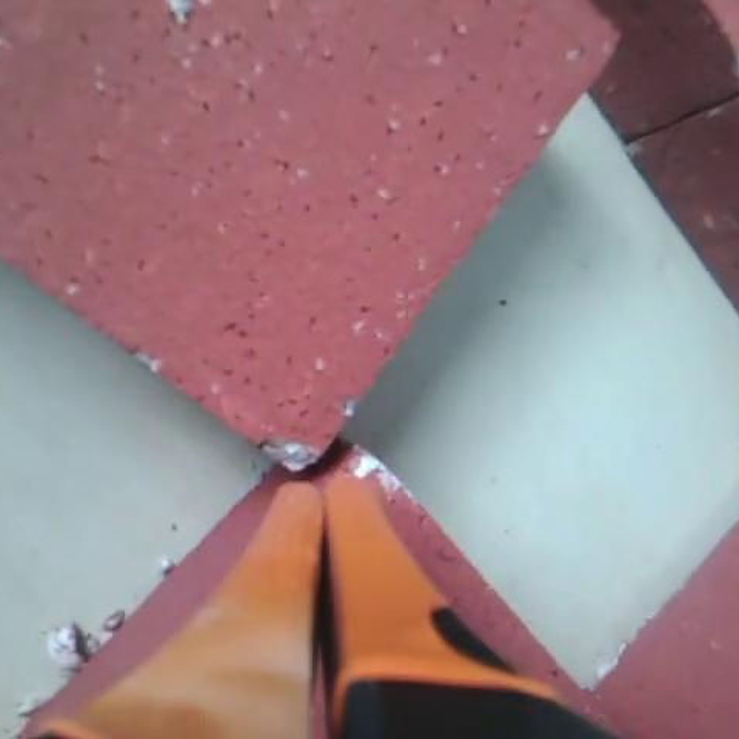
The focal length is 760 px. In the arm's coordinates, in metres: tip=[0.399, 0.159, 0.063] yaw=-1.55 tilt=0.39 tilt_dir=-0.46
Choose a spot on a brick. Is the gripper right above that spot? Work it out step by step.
Brick: pixel (250, 185)
Spot straight below the gripper: (267, 453)
Offset right in the image ~ -0.010 m
Offset up in the image ~ 0.061 m
Image right, in the arm's axes = (cos(yaw), sin(yaw)) = (cos(-1.55), sin(-1.55)) = (0.021, -1.000)
Image up, in the arm's axes = (-sin(yaw), cos(yaw)) = (1.000, 0.021)
Move = offset right * image right + offset up * image up = -0.010 * (0.021, -1.000) + 0.061 * (1.000, 0.021) = (0.061, 0.011) m
Goal = tip + move = (0.399, 0.159) + (0.061, 0.011) = (0.460, 0.170) m
Length of the move = sqrt(0.061**2 + 0.011**2) = 0.062 m
Lined up (within 0.02 m)? 0.062 >= 0.02, so no
